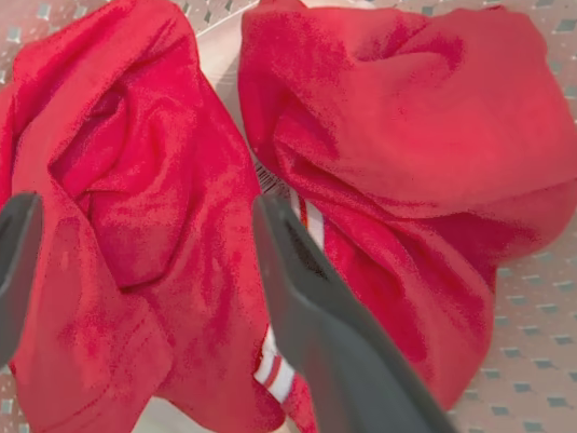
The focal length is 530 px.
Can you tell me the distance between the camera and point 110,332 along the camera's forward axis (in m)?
0.18

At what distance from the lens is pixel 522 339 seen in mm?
266

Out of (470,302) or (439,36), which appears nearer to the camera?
(439,36)

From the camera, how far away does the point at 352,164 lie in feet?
0.65

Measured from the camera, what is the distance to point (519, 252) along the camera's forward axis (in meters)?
0.25

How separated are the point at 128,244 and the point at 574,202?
17.7cm

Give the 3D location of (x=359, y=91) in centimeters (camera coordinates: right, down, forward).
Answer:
(2.4, -4.3, 19.4)

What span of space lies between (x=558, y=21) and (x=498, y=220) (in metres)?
0.08

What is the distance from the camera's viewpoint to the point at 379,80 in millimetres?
196

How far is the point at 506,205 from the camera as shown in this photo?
0.750ft

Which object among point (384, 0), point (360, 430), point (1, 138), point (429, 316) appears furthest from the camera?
point (384, 0)

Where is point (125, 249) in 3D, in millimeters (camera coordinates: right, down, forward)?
(-61, 13, 197)

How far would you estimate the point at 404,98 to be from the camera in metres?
0.20

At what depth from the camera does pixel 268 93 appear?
20.8 centimetres

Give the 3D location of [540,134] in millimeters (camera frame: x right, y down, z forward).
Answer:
(87, -30, 217)

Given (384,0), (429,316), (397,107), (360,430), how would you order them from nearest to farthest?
(360,430)
(397,107)
(429,316)
(384,0)

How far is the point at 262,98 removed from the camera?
0.690ft

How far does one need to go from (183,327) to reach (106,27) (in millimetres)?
119

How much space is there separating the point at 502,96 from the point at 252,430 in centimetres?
16.3

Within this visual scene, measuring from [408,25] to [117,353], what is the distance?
0.16 meters

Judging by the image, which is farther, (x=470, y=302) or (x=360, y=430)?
(x=470, y=302)

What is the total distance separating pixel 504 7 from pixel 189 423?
229mm

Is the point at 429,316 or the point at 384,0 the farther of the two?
the point at 384,0
